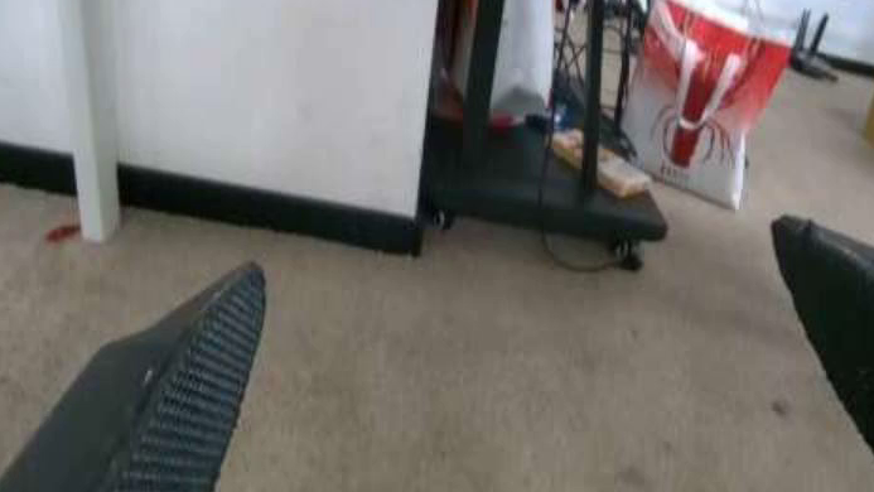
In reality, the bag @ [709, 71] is 26 cm wide.
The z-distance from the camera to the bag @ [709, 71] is 125 cm.
